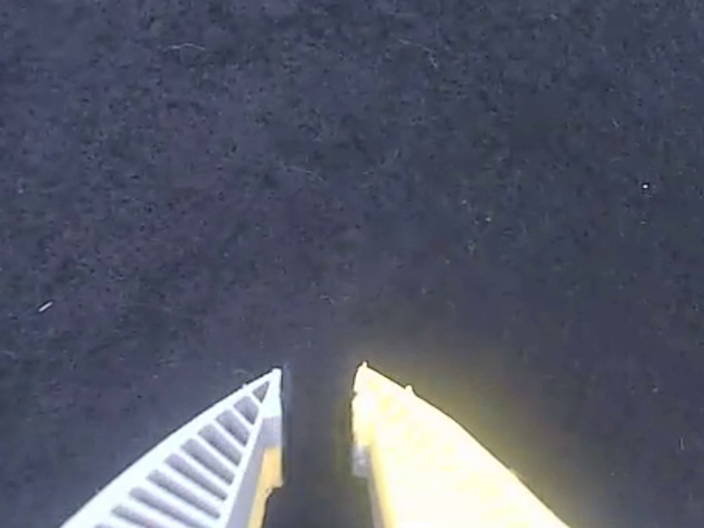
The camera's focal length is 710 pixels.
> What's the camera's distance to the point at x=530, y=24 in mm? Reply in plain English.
From the look of it, the point at x=530, y=24 is 207 millimetres from the camera.
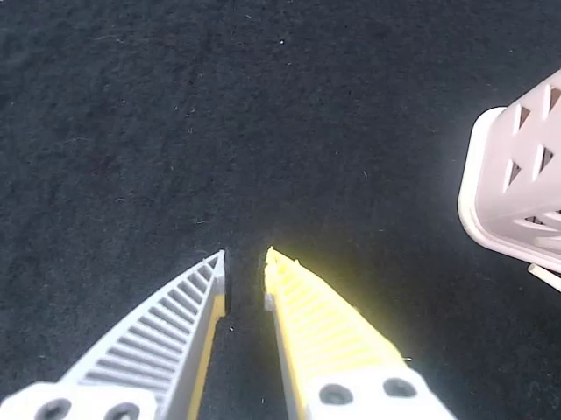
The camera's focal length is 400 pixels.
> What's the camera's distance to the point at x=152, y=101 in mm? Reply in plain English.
From the look of it, the point at x=152, y=101 is 178 millimetres from the camera.
